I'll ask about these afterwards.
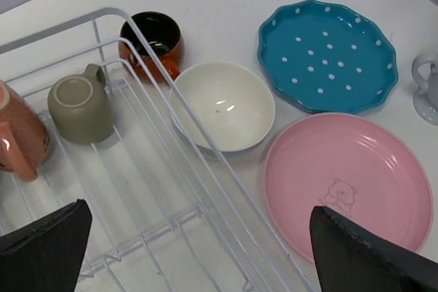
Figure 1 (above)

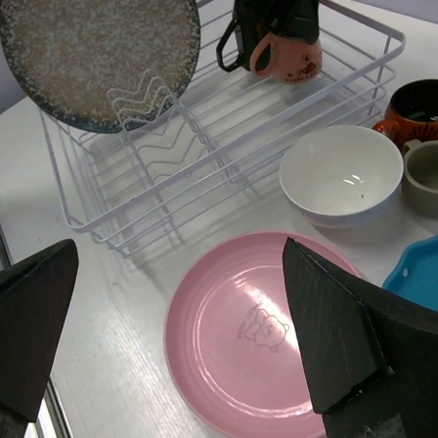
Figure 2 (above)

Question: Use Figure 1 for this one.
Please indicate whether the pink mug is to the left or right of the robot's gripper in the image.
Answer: Left.

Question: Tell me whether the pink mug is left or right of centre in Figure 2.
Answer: Right.

